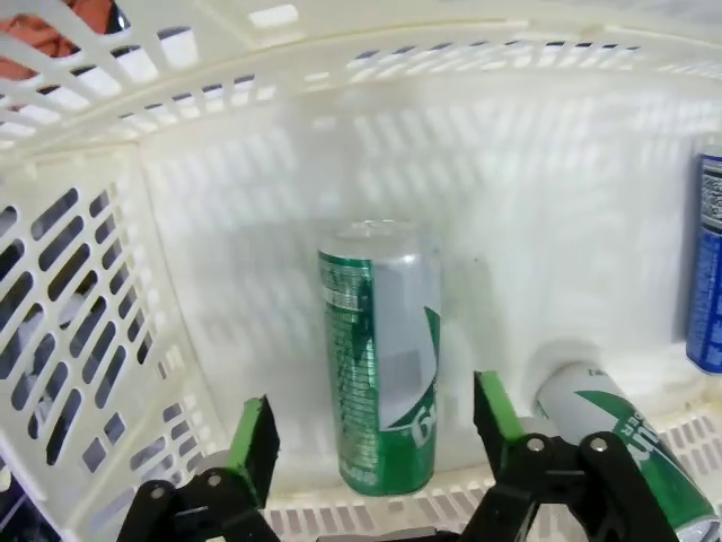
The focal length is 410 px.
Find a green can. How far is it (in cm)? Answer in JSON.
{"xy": [378, 351], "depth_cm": 15.4}
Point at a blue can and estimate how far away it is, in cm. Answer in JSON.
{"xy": [710, 272], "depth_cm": 17.4}
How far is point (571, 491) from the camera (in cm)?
8.6
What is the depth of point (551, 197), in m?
0.191
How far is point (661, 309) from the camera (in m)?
0.210
